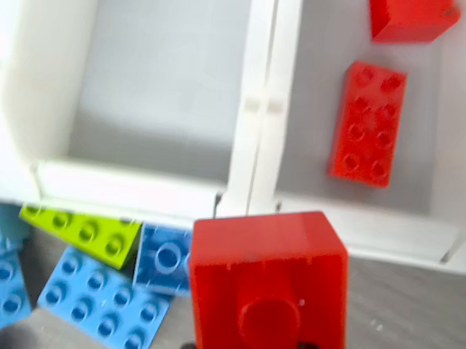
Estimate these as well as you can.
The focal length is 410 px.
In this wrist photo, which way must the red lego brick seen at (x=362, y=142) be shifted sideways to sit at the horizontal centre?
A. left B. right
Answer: A
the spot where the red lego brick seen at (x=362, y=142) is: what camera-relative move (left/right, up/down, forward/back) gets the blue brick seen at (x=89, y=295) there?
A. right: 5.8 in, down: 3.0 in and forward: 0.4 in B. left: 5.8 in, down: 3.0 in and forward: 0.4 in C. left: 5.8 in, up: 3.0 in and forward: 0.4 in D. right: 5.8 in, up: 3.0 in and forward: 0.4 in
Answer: D
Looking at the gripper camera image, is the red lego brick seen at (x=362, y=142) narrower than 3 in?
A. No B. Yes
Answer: B
